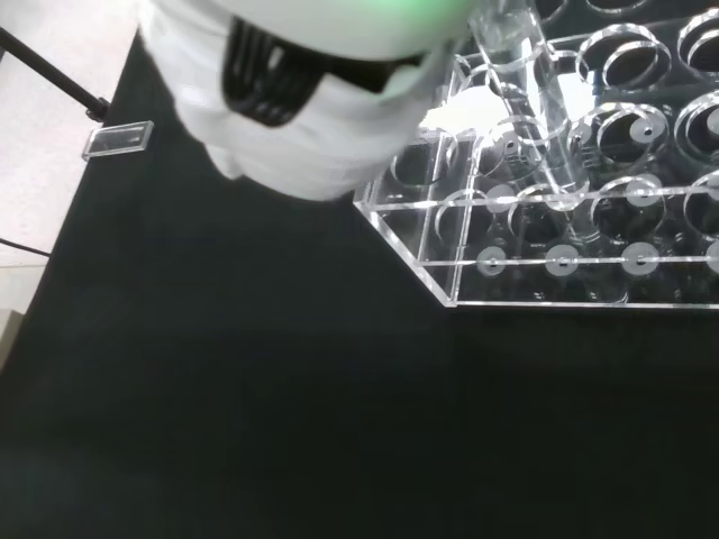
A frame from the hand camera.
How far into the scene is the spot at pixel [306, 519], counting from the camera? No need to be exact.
Around 0.24 m
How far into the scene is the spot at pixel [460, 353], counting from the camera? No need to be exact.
Around 0.24 m
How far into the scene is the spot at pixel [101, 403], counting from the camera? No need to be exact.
Around 0.30 m
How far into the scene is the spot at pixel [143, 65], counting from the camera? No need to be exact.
Around 0.40 m
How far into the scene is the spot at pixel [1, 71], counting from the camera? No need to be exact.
Around 2.15 m
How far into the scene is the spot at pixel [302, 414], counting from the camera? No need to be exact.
Around 0.25 m
